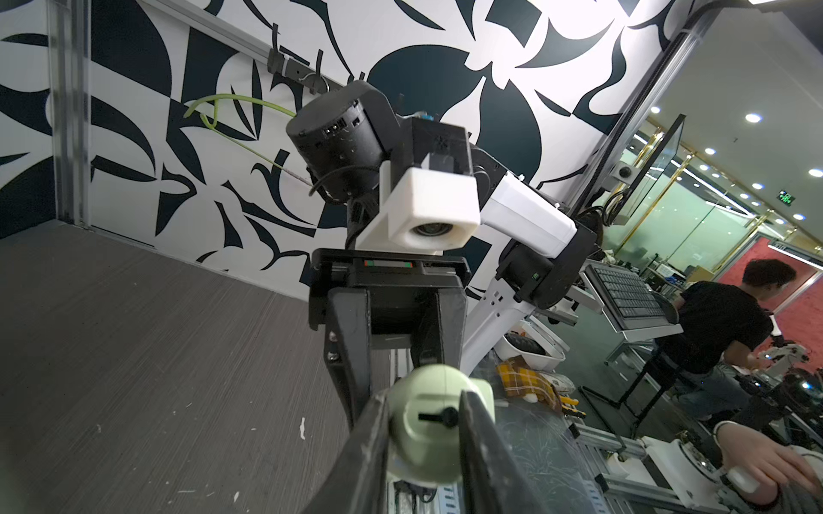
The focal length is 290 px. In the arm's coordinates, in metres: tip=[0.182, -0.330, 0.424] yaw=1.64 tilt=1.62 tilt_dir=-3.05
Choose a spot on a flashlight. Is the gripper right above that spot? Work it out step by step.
Flashlight: pixel (427, 449)
Going straight down, the gripper lands at: (416, 414)
Gap right in the picture ~ 0.006 m
Gap up in the picture ~ -0.006 m
Picture right, in the arm's axes = (cos(yaw), sin(yaw)) = (cos(1.64), sin(1.64)) = (-0.069, 0.998)
Picture up, in the arm's axes = (-sin(yaw), cos(yaw)) = (-0.998, -0.069)
Move = gap right * picture right + gap up * picture up = 0.006 * (-0.069, 0.998) + (-0.006) * (-0.998, -0.069) = (0.006, 0.006) m
Goal = tip + move = (0.182, -0.330) + (0.006, 0.006) = (0.188, -0.324) m
Distance to move = sqrt(0.006**2 + 0.006**2) = 0.008 m
Lined up (within 0.02 m)? 0.008 < 0.02, so yes
